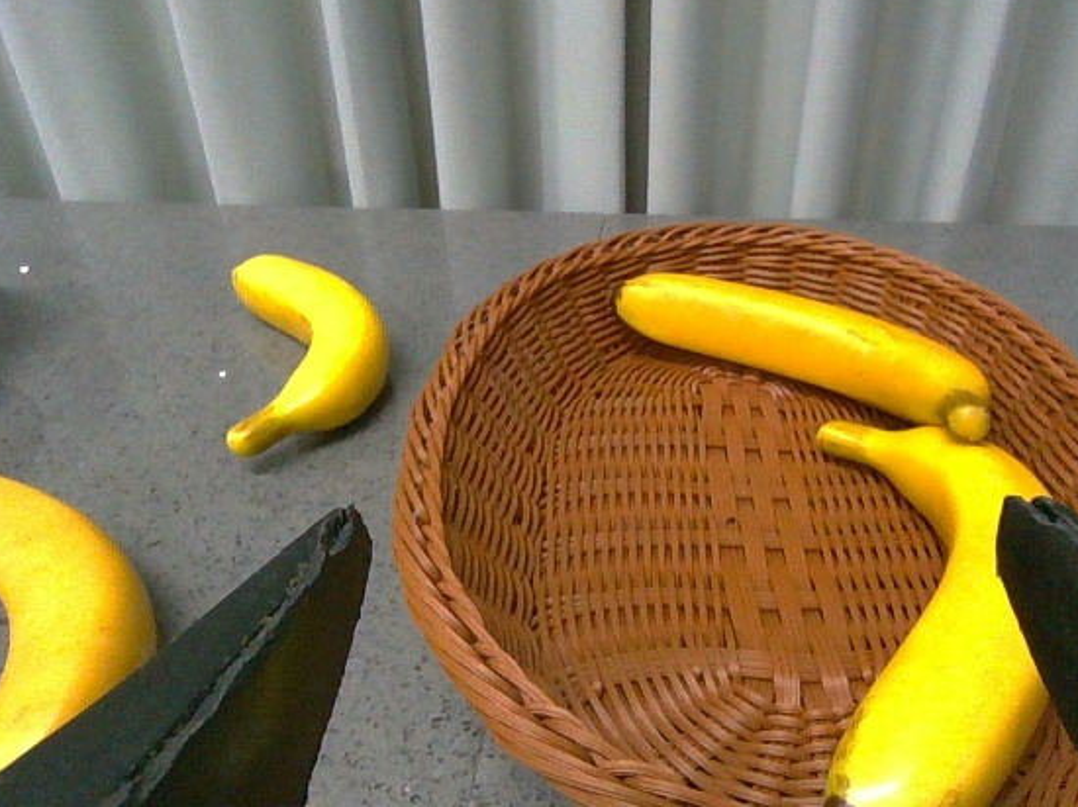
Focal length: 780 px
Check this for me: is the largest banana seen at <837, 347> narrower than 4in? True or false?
True.
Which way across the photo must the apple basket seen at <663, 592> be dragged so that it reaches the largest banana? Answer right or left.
Right.
